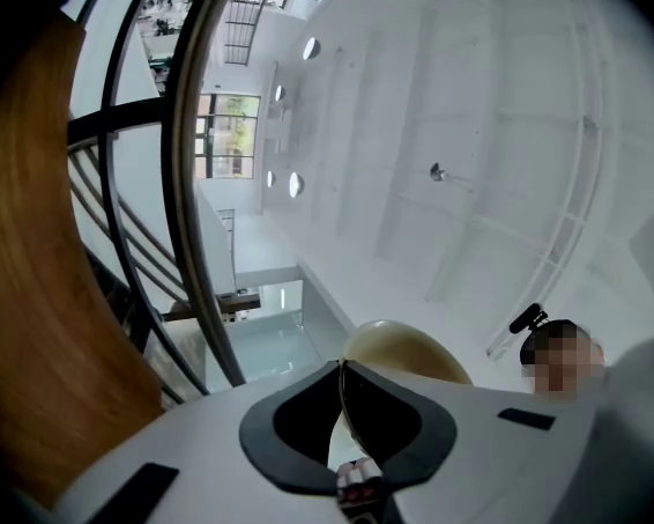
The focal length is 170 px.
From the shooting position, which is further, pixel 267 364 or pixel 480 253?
pixel 267 364

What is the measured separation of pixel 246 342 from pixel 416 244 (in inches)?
163.85

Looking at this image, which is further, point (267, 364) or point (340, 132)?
point (340, 132)

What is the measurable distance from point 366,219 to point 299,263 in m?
1.761

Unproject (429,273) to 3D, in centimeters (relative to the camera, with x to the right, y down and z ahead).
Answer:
(165.9, 17.3, 255.8)

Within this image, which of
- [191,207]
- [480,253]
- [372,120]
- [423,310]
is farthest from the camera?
[372,120]

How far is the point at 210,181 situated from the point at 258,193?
187.9 centimetres

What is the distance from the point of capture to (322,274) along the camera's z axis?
2.882 metres

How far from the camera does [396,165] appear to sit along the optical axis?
2875mm

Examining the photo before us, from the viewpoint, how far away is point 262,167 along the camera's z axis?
6257 millimetres

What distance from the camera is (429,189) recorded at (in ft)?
7.995

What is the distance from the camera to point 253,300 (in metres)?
2.194

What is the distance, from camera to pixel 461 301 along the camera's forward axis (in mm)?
2043

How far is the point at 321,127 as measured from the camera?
4598 millimetres

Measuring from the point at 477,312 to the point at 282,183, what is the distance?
6784mm

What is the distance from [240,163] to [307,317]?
6305mm

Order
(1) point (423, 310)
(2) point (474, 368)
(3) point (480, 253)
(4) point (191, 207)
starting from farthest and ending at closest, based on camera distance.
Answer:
(1) point (423, 310) > (3) point (480, 253) > (2) point (474, 368) > (4) point (191, 207)

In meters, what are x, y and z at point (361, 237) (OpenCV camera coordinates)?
(0.796, -0.578, 4.041)

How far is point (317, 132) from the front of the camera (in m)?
4.790

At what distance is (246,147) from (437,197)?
690.7cm

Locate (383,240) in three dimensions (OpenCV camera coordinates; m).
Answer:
(1.145, -0.461, 3.464)

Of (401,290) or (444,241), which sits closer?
(444,241)

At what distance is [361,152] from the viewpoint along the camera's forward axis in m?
3.675
